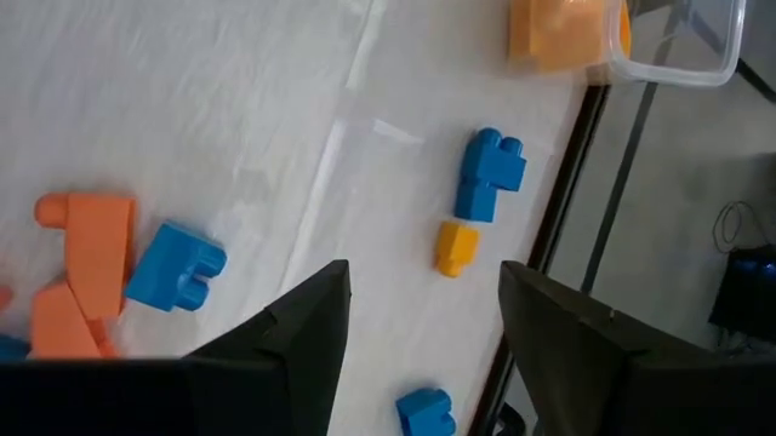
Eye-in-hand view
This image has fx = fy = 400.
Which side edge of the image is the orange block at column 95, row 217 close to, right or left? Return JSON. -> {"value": "left"}
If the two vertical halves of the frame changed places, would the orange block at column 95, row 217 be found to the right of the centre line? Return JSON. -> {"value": "yes"}
